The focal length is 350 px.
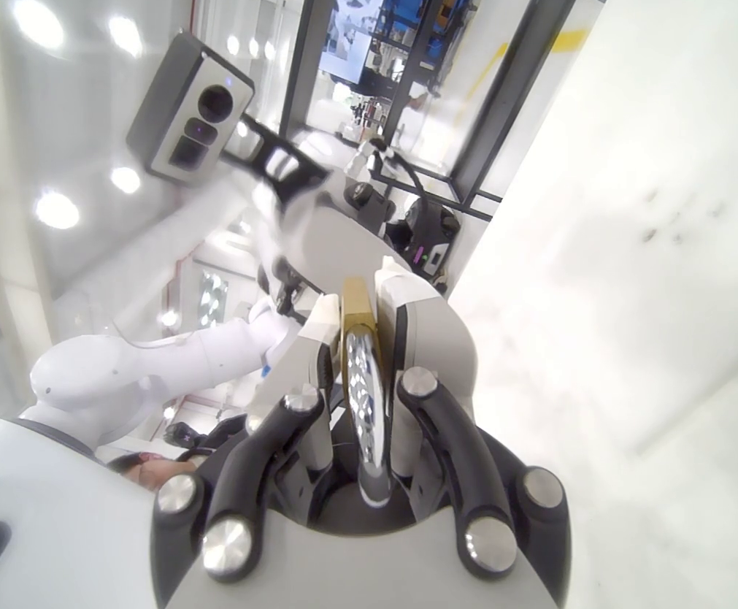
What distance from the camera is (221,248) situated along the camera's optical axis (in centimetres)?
525.0

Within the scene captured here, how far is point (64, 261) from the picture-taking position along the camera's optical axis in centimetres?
326.4

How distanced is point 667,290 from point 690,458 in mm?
103

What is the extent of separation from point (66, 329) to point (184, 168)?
4.400 m

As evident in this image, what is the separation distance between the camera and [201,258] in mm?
5241

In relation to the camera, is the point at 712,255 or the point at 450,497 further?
the point at 712,255

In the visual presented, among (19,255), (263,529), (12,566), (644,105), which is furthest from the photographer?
(19,255)

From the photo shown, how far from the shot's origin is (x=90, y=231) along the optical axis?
3.468 meters

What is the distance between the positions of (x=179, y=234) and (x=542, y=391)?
5.203 meters

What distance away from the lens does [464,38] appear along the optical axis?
3.805 m

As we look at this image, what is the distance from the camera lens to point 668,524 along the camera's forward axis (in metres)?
0.180

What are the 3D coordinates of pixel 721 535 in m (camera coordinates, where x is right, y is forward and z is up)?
(0.172, 0.154, -0.113)

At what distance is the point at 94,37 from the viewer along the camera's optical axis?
2.804 m

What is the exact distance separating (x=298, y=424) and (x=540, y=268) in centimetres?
35.7

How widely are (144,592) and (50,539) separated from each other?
0.085 metres

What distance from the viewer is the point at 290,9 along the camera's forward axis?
4138 mm

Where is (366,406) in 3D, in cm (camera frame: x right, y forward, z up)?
(-0.1, 10.6, -3.1)

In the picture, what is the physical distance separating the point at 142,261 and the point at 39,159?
164.9 centimetres

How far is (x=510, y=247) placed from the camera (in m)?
0.448

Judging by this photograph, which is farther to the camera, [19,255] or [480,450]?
[19,255]

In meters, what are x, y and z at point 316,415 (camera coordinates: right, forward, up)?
(-0.012, 0.081, -0.026)

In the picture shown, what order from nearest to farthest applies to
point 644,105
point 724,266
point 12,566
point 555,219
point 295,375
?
point 295,375
point 724,266
point 12,566
point 644,105
point 555,219

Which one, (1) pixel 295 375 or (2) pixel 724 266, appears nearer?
(1) pixel 295 375
